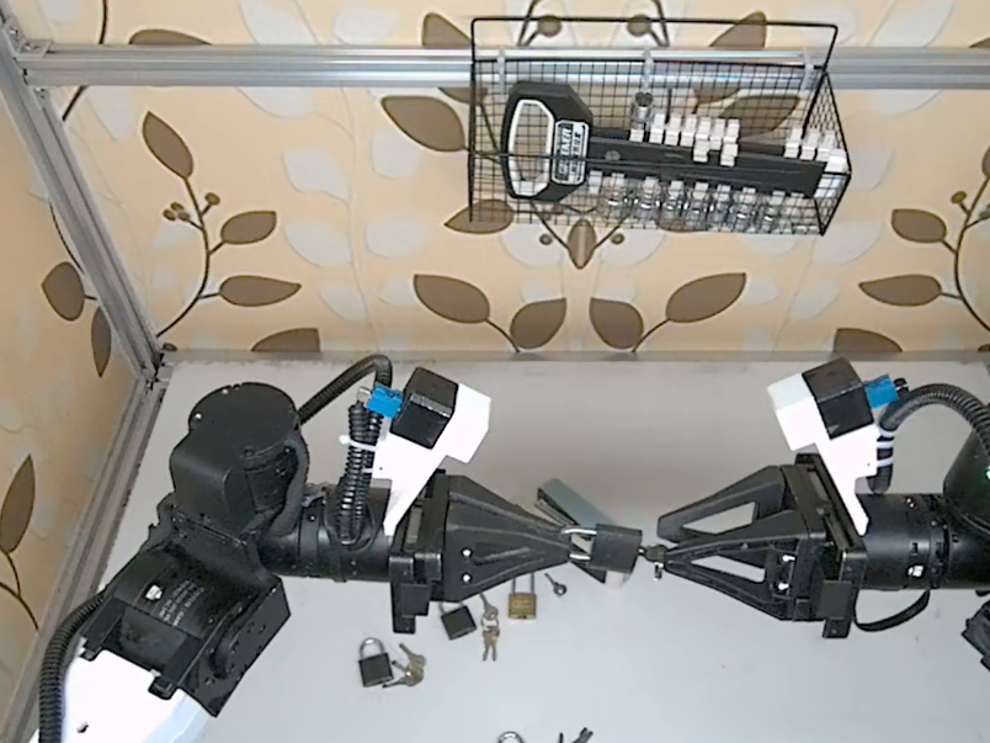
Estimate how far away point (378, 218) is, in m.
1.096
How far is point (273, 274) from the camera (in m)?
1.177
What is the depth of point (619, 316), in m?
1.224
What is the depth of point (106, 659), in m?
0.463
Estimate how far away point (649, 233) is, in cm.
113.1
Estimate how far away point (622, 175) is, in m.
0.882
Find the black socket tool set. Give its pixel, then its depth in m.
(551, 143), 0.858 m
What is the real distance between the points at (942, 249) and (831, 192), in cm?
35.4
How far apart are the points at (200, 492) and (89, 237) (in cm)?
78.5
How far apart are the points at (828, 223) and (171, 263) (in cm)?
79.9
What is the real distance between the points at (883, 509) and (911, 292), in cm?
77.1
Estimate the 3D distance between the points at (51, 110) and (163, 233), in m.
0.181
